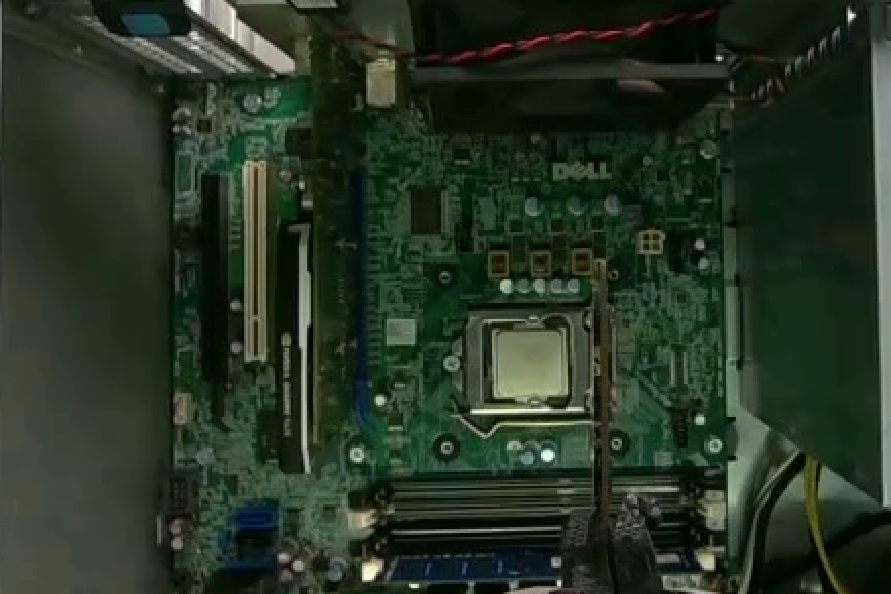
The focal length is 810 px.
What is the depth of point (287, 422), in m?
0.28
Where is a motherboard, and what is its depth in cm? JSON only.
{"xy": [387, 354], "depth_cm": 35.7}
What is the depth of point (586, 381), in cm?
35.7
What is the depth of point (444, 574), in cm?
34.1
